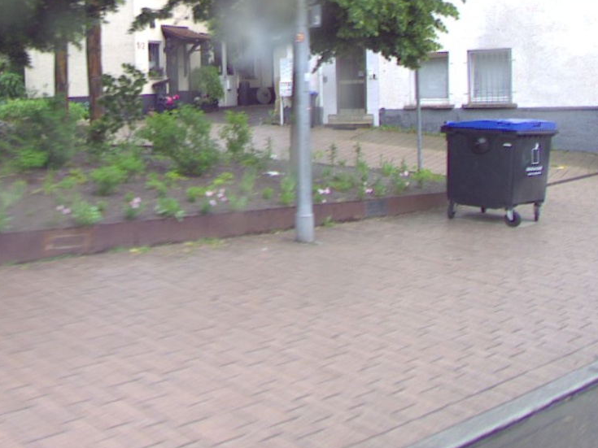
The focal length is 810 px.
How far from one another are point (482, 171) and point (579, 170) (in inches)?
250

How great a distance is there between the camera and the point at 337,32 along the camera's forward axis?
11.9 metres

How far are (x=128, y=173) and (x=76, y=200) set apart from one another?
183cm

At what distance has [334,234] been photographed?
31.0ft

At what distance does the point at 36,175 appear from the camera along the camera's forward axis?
948cm

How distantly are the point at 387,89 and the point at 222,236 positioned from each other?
13.4m

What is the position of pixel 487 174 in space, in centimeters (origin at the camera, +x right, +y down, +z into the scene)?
(234, -64, 1124)

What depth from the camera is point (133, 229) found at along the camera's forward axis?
25.8 feet

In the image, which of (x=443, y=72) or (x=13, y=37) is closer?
(x=13, y=37)

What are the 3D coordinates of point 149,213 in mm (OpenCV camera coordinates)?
(-1497, -82, 8118)

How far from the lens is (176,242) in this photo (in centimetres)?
819

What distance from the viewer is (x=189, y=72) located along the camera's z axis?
27.1m

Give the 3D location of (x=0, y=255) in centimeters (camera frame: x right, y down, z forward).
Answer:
(-254, 29, 667)

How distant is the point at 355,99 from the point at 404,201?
1051 centimetres

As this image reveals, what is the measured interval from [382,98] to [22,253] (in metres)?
15.8

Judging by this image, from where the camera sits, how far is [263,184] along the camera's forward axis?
35.1 feet

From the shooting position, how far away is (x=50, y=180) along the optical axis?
932 cm

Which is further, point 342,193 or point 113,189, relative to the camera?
point 342,193

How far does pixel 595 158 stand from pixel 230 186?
11.1 meters

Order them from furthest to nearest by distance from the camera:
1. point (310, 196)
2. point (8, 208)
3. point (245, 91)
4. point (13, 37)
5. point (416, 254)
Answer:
point (245, 91), point (13, 37), point (310, 196), point (416, 254), point (8, 208)

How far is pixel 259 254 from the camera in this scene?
805 cm

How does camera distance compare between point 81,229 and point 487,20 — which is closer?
point 81,229

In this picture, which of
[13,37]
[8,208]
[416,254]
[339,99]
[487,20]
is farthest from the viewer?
[339,99]
